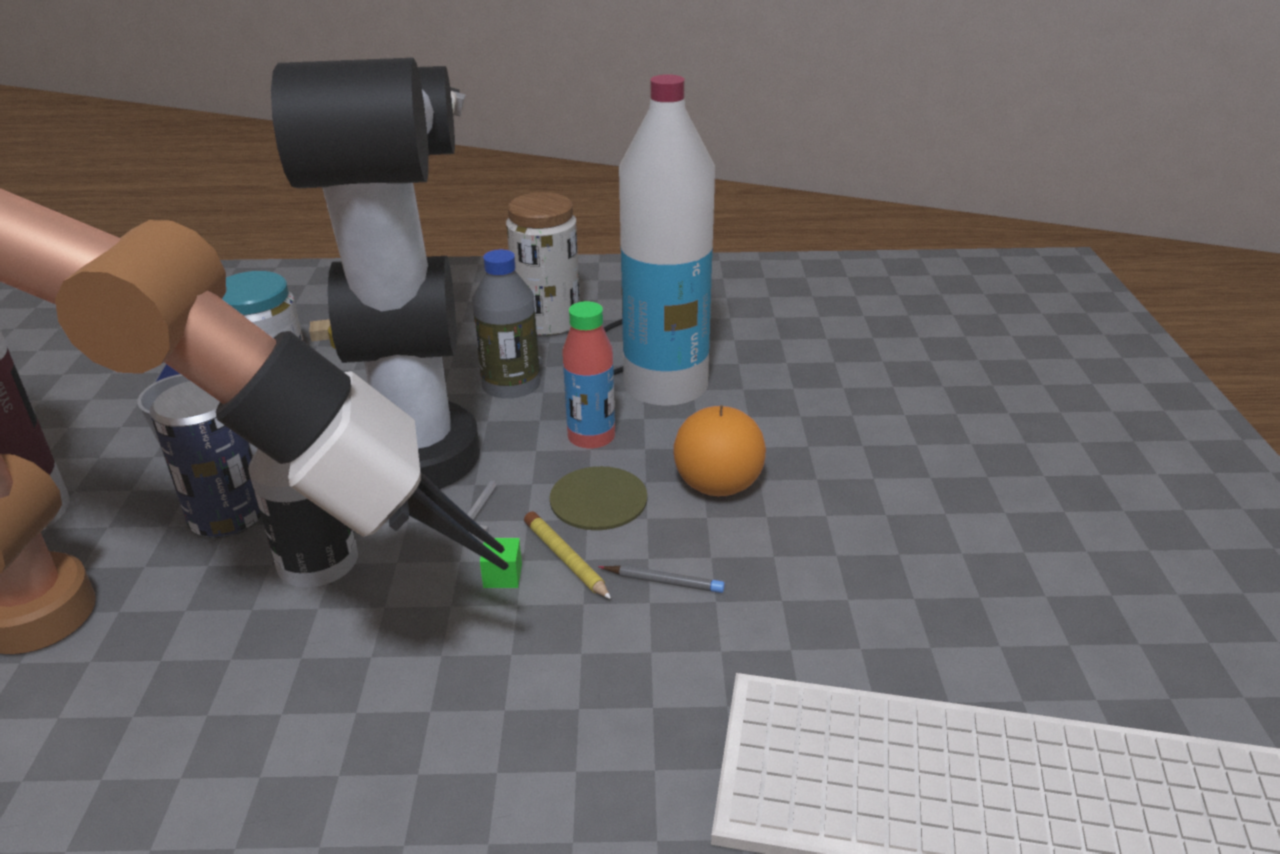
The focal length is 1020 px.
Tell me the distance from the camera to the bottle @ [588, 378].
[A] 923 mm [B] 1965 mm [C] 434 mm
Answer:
A
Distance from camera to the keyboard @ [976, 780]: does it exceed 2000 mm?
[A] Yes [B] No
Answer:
B
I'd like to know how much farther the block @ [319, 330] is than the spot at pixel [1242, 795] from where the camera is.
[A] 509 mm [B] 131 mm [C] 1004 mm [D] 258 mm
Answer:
A
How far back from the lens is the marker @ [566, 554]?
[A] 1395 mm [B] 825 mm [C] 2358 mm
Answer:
B
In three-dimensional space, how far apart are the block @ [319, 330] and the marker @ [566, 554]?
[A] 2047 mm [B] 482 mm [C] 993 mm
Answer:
B
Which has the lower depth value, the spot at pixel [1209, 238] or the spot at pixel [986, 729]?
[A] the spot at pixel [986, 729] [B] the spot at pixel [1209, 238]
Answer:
A
